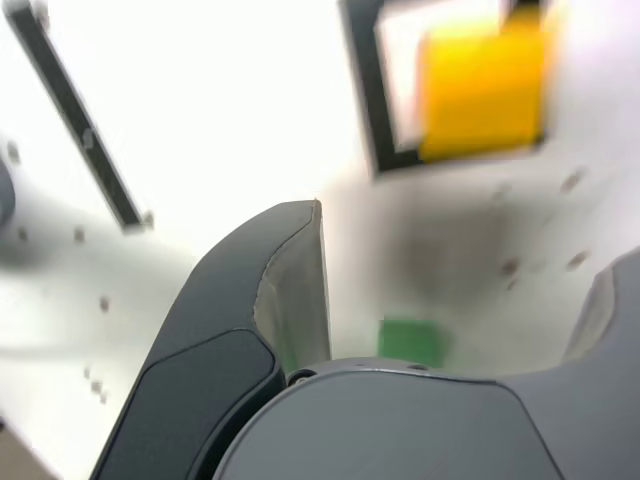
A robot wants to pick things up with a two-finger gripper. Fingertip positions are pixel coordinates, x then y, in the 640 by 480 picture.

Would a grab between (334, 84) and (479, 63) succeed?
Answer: No

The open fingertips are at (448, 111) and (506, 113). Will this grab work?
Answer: No

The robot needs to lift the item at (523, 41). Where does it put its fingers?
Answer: [[399, 97], [562, 92]]

